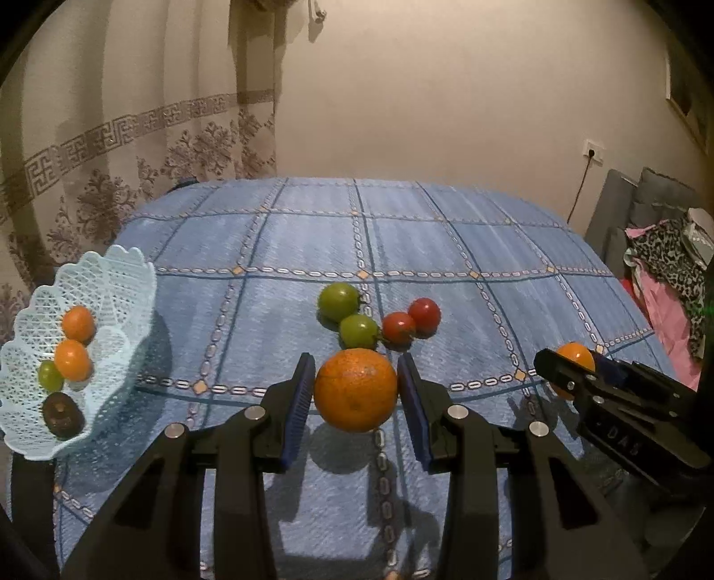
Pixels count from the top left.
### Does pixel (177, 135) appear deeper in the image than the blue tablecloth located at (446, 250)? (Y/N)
Y

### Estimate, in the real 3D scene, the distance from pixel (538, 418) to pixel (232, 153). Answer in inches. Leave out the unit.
31.6

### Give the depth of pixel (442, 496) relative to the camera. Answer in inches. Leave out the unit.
5.1

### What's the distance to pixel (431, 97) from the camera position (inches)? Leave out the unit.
33.1

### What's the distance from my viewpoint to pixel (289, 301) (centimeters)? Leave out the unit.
24.0

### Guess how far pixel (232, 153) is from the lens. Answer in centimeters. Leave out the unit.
61.1

